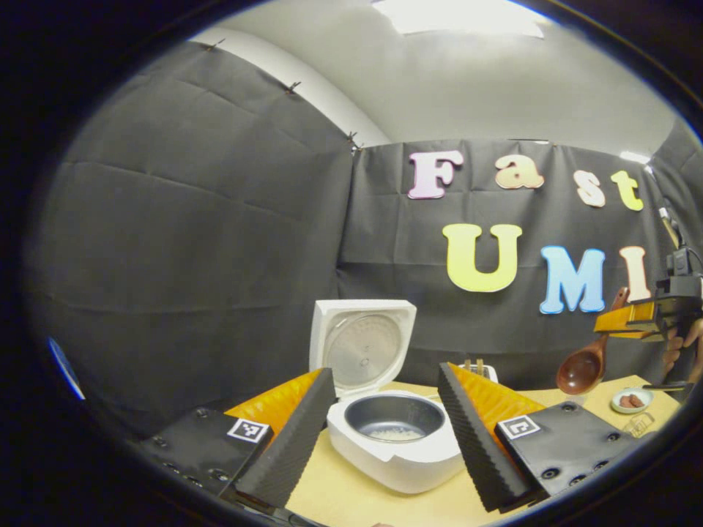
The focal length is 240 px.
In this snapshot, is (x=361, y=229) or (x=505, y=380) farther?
(x=361, y=229)

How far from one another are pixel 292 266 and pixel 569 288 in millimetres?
1184

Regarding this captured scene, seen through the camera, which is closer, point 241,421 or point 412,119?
point 241,421

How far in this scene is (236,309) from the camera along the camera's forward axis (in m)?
0.75

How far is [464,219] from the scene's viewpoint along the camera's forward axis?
95.6cm

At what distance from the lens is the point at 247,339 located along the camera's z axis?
77.1cm

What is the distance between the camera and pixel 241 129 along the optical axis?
0.71 metres

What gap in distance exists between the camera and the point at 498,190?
89.7cm

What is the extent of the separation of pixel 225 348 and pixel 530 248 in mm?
1263

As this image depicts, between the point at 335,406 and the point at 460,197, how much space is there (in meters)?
1.08

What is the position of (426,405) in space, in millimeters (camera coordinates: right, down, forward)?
(170, 399, 453)

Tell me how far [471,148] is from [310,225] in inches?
39.20

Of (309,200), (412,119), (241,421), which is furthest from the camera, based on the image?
(412,119)

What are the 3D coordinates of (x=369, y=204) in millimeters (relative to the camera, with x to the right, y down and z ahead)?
(94, -373, 1262)

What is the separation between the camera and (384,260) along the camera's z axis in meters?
1.12

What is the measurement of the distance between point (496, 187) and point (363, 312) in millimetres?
953

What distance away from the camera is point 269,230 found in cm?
89.1

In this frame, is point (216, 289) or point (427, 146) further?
point (427, 146)

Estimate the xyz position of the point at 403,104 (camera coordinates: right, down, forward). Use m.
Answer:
(0.542, -2.197, 2.158)

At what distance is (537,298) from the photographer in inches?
27.78

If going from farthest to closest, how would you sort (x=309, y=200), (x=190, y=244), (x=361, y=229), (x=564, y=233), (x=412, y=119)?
(x=412, y=119) → (x=361, y=229) → (x=309, y=200) → (x=564, y=233) → (x=190, y=244)

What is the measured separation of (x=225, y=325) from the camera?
70.7cm

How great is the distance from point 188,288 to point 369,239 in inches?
34.50
